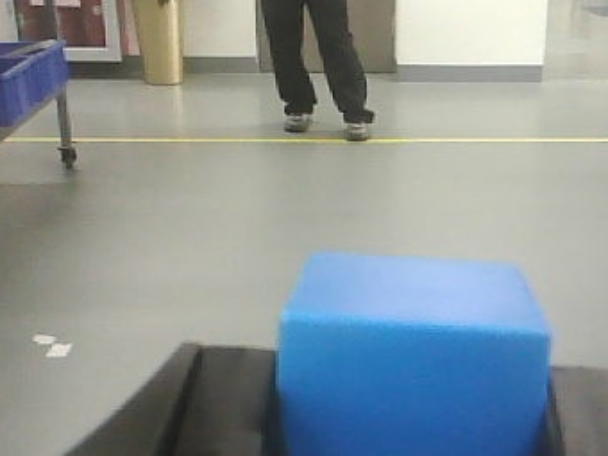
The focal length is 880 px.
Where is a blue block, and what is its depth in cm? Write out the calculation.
Pixel: (413, 369)
Edges: (282, 407), (543, 421)
Apparent size = sqrt((543 - 282)^2 + (421 - 407)^2) = 261 px
Actual size ≈ 3.1 cm
Distance from the camera = focal length * actual size / apparent size = 880 * 3.1 / 261 = 10.5 cm
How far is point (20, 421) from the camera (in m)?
1.86
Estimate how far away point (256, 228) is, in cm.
292.4
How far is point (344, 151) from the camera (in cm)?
378.4
